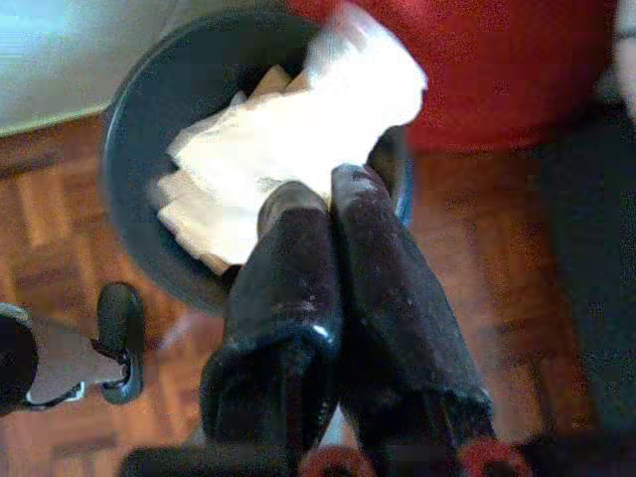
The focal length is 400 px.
[request] does the point at [33, 74] exceed 1 m in distance from the camera
Return JSON.
[reply] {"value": false}
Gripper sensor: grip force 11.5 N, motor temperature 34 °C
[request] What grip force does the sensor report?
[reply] 11.5 N
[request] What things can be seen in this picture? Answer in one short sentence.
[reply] A dark gripper, a crumpled white item, a dark round bin, a large red object and a wooden floor are in view.
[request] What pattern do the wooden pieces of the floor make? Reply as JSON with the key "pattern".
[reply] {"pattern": "parquet"}
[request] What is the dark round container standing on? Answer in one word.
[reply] Floor
